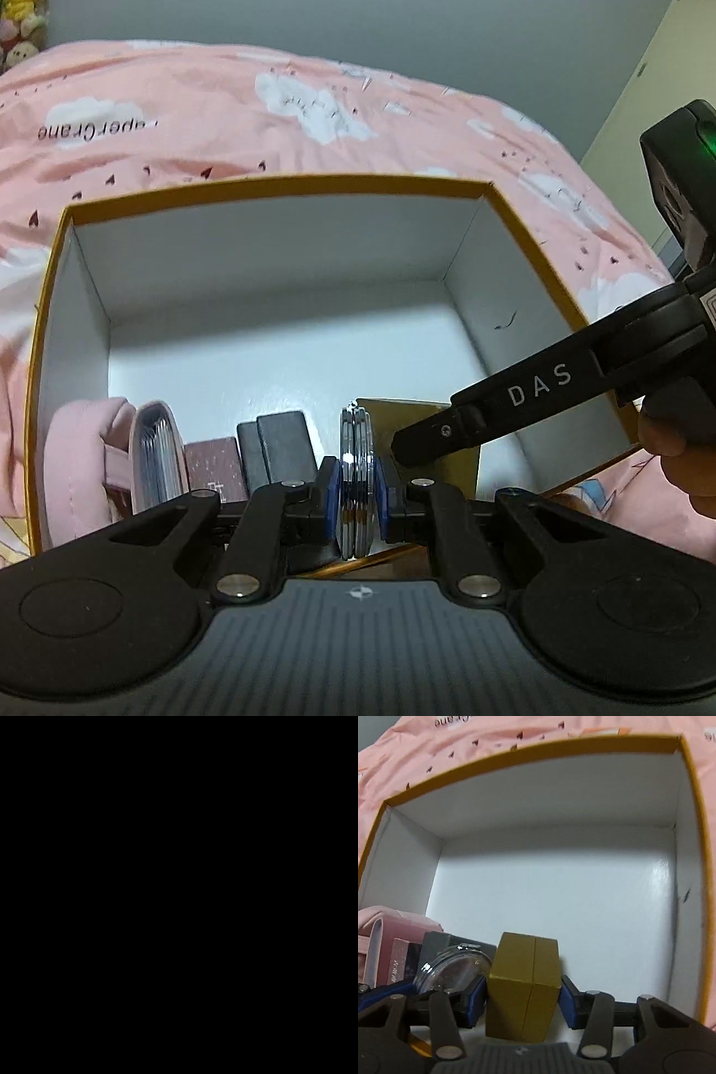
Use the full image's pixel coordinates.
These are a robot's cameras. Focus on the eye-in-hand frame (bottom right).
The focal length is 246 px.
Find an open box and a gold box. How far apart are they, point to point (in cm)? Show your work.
Open box: pixel (698, 839), depth ≈ 9.7 cm
Gold box: pixel (523, 991), depth ≈ 12.1 cm
Gap in the image plane ≈ 11.9 cm
Depth gap = 12.1 - 9.7 = 2.4 cm
Distance = √(gap in the image plane² + depth gap²) = √(11.9² + 2.4²) = 12.1 cm
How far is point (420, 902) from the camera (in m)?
0.306
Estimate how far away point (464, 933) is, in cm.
27.5
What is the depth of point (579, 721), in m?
0.268
